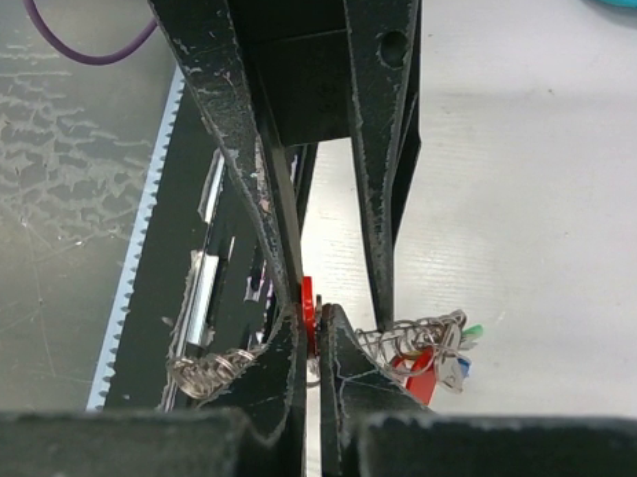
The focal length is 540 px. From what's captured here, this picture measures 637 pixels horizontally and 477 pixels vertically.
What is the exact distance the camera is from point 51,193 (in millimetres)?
468

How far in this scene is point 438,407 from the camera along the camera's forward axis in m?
0.358

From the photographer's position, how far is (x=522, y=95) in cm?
41.7

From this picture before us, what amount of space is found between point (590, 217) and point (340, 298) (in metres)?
0.187

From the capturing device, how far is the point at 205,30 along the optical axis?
0.136 metres

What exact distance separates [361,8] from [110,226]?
0.366m

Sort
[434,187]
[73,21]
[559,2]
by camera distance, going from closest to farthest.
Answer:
[434,187]
[559,2]
[73,21]

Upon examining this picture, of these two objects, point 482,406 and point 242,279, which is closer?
point 482,406

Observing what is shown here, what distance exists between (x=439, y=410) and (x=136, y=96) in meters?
0.366

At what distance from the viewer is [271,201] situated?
0.501ft

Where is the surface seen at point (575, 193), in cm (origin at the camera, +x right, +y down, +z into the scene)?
(18.6, -3.3, 38.5)

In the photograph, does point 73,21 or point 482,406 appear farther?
point 73,21

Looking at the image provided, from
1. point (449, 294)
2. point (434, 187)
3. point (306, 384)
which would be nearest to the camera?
point (306, 384)

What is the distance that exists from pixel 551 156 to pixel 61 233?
0.397 metres

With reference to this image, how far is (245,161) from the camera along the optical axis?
15.0 centimetres

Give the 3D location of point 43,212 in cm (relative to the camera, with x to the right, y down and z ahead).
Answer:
(-23.7, -2.2, 46.3)

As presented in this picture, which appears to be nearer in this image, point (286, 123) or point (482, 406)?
point (286, 123)

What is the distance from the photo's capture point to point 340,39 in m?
0.161

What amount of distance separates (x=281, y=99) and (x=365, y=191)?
5.3 cm

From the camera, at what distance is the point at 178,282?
41.8 cm

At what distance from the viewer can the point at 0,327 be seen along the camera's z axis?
43.5 cm

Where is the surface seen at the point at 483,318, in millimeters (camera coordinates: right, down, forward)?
(115, 56, 370)

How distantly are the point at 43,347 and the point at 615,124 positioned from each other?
0.472 metres
